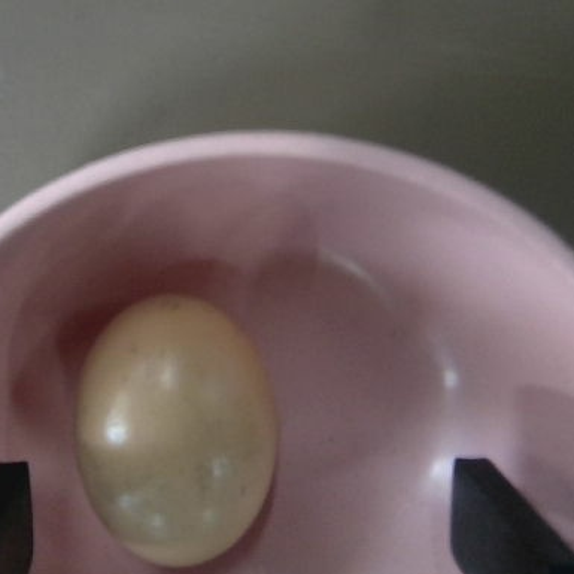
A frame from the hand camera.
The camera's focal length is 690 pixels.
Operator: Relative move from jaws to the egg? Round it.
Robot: 1 centimetre to the left, 2 centimetres up and 2 centimetres back to get there.
